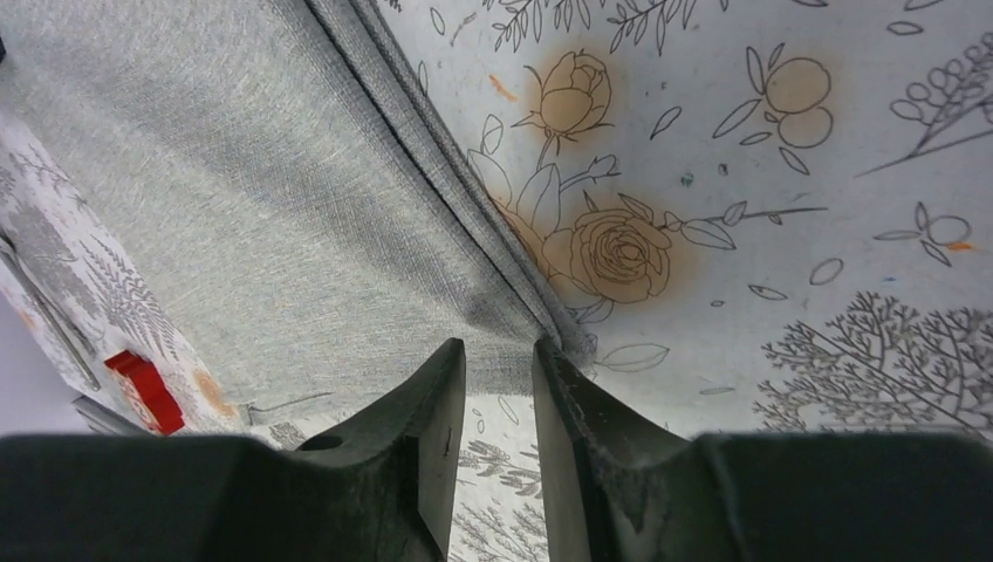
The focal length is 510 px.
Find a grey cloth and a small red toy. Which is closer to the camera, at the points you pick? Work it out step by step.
Grey cloth: pixel (278, 184), depth ≈ 18.2 cm
Small red toy: pixel (136, 374), depth ≈ 38.8 cm
Depths: 18.2 < 38.8
Closer to the camera: grey cloth
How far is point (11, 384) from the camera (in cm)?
64.0
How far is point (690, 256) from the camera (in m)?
0.12
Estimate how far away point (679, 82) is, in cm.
10.1
